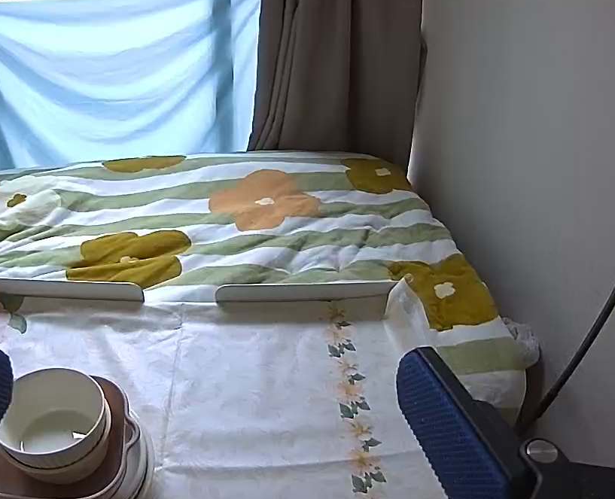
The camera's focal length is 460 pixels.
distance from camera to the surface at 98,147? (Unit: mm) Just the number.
1615
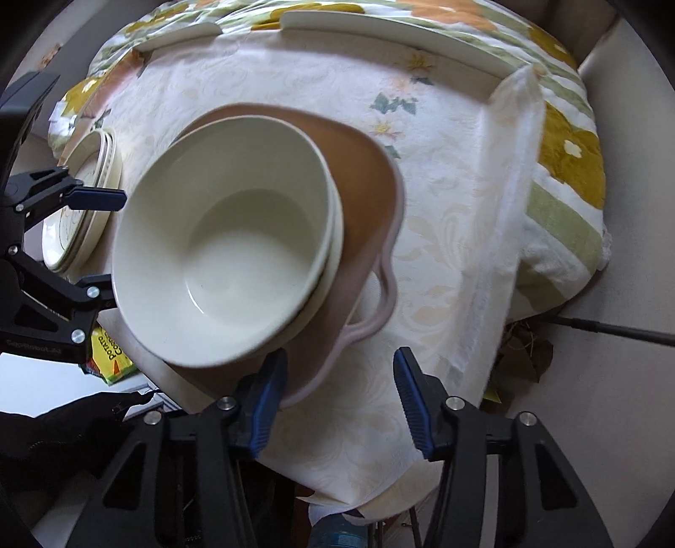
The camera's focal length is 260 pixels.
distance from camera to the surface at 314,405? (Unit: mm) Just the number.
159
